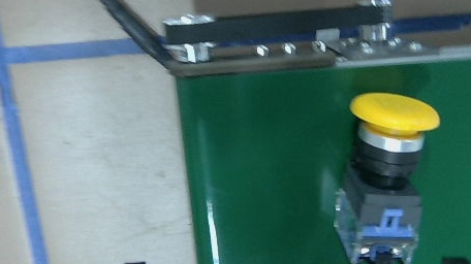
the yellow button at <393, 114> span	3.9 cm
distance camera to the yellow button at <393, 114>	22.3 cm
